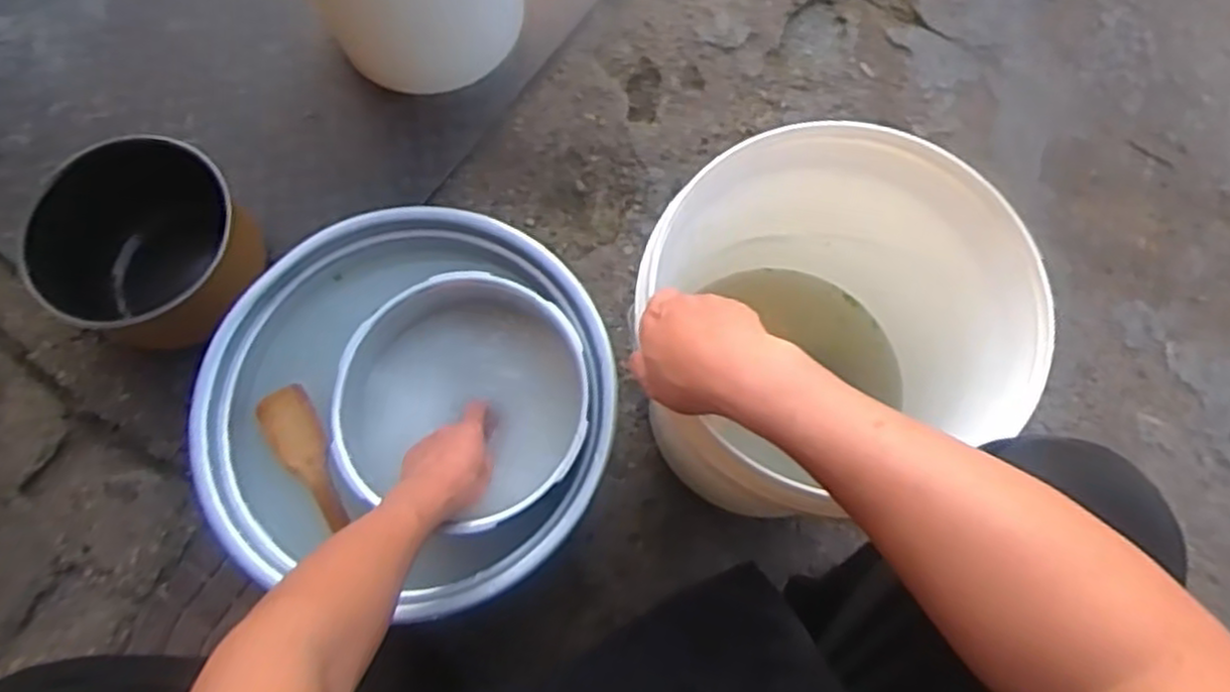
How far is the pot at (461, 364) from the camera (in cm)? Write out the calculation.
Opposite edges: (460, 271), (460, 533)
Real span ~ 27.4 cm
Span in pixels = 533 - 271 = 262 px
Focal length ~ 750 px
Depth = focal length * real span / span in pixels = 750 * 27.4 / 262 = 78.4 cm
